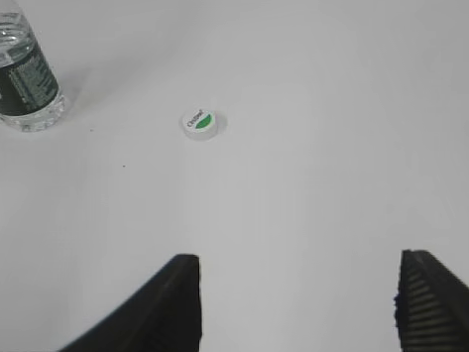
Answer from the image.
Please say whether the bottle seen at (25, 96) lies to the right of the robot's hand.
Nope
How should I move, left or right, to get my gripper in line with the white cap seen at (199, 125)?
left
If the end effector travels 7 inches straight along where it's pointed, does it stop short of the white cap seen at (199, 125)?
Yep
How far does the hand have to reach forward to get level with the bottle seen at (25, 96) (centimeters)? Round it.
30
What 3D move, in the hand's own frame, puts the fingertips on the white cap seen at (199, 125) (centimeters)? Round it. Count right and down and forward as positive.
[-9, 6, 33]
